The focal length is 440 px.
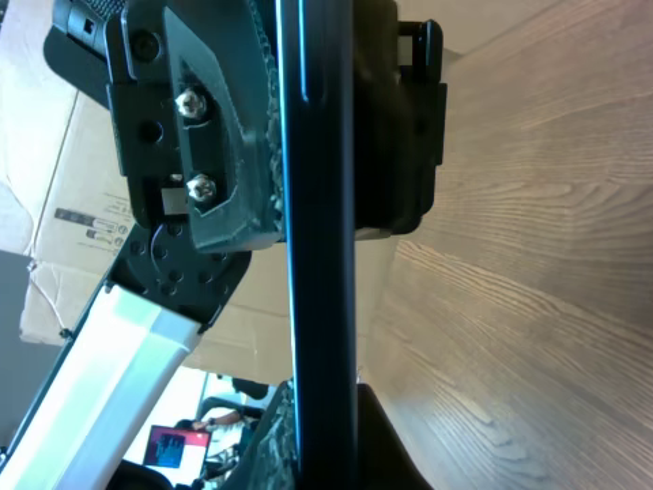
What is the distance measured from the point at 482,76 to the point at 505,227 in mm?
313

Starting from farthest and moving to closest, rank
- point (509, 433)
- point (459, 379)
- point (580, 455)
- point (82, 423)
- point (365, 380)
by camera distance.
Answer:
point (365, 380)
point (459, 379)
point (509, 433)
point (580, 455)
point (82, 423)

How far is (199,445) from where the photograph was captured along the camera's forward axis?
2.778 meters

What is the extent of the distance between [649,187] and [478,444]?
343mm

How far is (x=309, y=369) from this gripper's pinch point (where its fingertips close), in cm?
3.7

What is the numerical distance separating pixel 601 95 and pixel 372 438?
1.703 ft

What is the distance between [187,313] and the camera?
223mm

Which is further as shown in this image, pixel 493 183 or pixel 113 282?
pixel 493 183

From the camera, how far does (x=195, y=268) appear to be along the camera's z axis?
0.211 meters

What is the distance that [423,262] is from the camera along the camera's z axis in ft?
2.621

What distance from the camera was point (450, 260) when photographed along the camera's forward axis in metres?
0.696

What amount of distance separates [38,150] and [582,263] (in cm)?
86.4

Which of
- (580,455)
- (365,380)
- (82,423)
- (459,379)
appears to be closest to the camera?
(82,423)

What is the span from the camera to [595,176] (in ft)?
1.445

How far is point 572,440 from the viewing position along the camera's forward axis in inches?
15.50

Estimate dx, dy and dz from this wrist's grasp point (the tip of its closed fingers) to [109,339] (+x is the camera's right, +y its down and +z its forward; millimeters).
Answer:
(-113, 13, 132)

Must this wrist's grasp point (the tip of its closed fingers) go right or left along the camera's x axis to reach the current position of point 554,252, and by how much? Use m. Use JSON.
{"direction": "right", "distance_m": 0.247}

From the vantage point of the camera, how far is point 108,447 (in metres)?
0.252

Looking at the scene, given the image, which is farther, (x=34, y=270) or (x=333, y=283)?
(x=34, y=270)

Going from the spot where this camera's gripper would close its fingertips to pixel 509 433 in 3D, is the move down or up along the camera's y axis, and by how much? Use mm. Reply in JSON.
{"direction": "down", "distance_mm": 173}

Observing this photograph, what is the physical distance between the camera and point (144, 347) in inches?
8.97

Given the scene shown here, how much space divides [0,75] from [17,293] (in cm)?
379.7

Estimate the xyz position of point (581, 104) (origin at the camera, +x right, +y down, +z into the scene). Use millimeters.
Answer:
(290, -160, 485)

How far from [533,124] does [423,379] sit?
0.410 meters

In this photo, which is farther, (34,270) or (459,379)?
(34,270)

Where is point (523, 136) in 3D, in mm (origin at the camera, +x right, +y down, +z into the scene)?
(265, -146, 581)

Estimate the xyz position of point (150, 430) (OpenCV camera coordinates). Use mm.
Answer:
(-1092, 1155, 2778)
